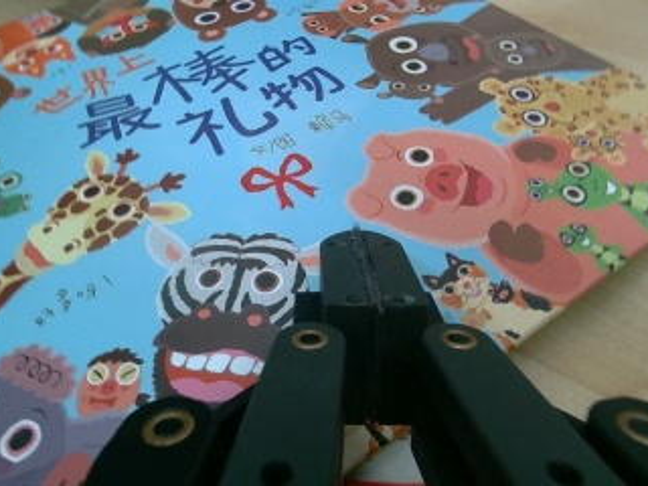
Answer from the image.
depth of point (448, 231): 13 centimetres.
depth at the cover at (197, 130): 16 centimetres.
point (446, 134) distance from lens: 15 centimetres.
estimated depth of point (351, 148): 15 centimetres.
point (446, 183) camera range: 14 centimetres.
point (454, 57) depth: 17 centimetres.
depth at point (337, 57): 18 centimetres.
